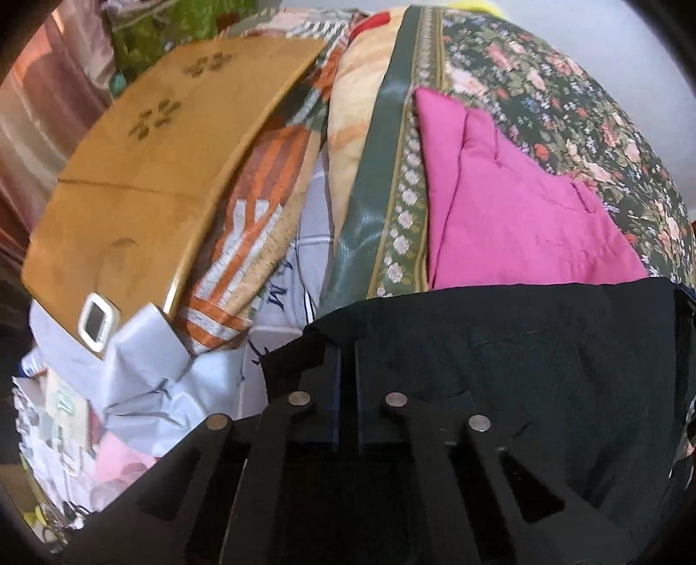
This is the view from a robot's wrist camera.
### Depth of the spot at pixel (339, 319) from the viewer (centimeters)? Answer in a sentence.
The range from the camera to the spot at pixel (339, 319) is 12.9 cm.

### Looking at this photo, is the spot at pixel (443, 230) or the spot at pixel (209, 269) farther from where the picture was taken? Answer in a sentence.
Given the spot at pixel (443, 230) and the spot at pixel (209, 269), the farther one from the lens is the spot at pixel (209, 269).

### Who's farther from the camera here, the spot at pixel (453, 285) or the spot at pixel (317, 434)? Answer in a sentence.
When the spot at pixel (453, 285) and the spot at pixel (317, 434) are compared by camera distance, the farther is the spot at pixel (453, 285).

### If I drew a straight line from the spot at pixel (443, 230) to the spot at pixel (317, 434), how long would it be (centimeters)? Answer in a sentence.
Going straight from the spot at pixel (443, 230) to the spot at pixel (317, 434) covers 14.7 cm.

### Give me the range from the camera to the spot at pixel (241, 296). (in centimeters) Answer in a sentence.
Looking through the camera, the spot at pixel (241, 296) is about 22.7 cm away.

### What's the depth of the spot at pixel (496, 162) in this frame (centimeters)? Answer in a sentence.
The spot at pixel (496, 162) appears at a camera distance of 18.4 cm.

